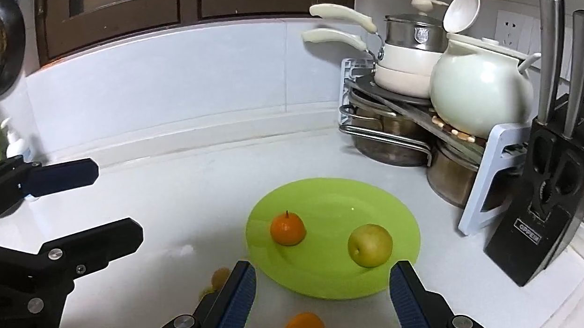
Operator: If someone subtracted the length of the yellow-green pear from the length of the green plate located at (319, 194) and got a negative number, did they make an error?
Robot: yes
Operator: Holding which one near the lens would still let the robot see more of the scene, the green plate located at (319, 194) or the yellow-green pear?
Robot: the yellow-green pear
